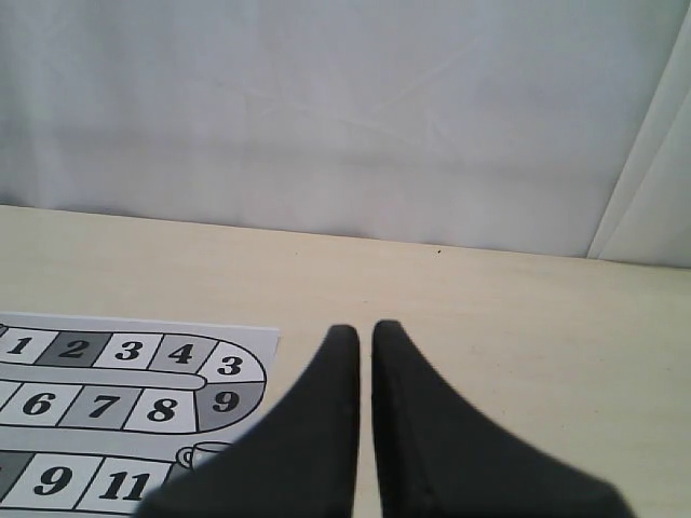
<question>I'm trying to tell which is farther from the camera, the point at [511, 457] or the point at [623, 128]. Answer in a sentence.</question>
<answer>Comparing how far the point at [511, 457] and the point at [623, 128] are from the camera, the farther is the point at [623, 128].</answer>
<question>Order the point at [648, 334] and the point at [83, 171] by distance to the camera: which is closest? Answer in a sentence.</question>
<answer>From the camera's viewpoint, the closer of the point at [648, 334] and the point at [83, 171] is the point at [648, 334].</answer>
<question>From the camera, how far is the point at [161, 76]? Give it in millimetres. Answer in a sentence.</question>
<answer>The image puts the point at [161, 76] at a depth of 653 mm.</answer>
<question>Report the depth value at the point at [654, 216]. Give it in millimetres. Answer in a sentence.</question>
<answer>The point at [654, 216] is at a depth of 684 mm.</answer>
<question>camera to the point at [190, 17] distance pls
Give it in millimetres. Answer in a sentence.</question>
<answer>The camera's distance to the point at [190, 17] comes out to 622 mm.</answer>
